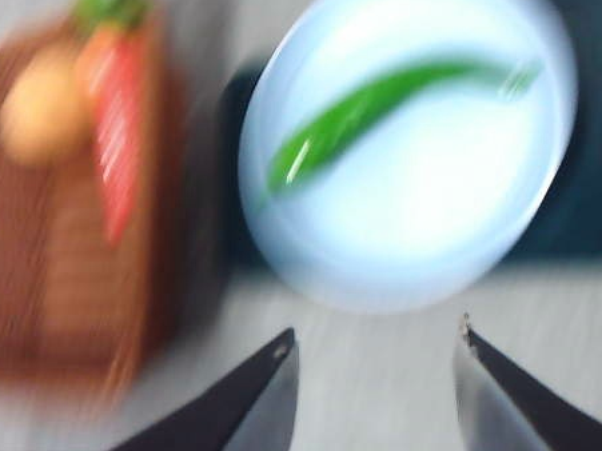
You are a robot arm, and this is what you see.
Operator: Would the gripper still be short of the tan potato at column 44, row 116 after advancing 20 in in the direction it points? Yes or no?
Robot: no
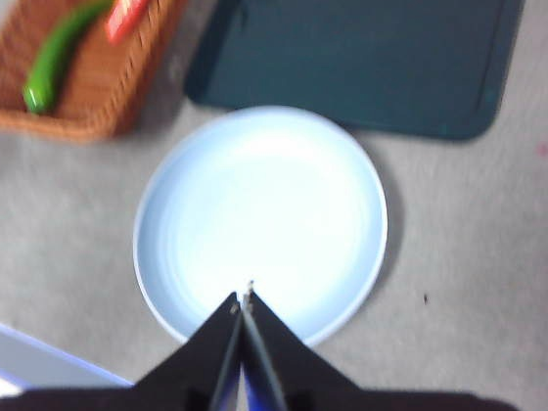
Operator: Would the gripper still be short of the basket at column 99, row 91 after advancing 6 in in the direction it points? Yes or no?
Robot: yes
